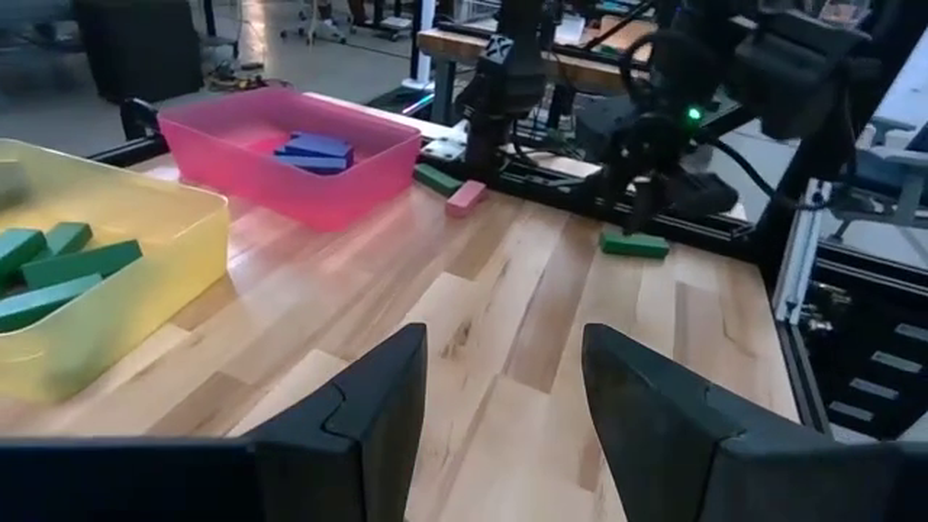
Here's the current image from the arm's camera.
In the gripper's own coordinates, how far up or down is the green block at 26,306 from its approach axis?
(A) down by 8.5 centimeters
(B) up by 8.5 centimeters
A
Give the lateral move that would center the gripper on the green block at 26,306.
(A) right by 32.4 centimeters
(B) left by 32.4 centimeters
B
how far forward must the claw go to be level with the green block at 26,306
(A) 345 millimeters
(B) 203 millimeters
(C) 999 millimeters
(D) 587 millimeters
B
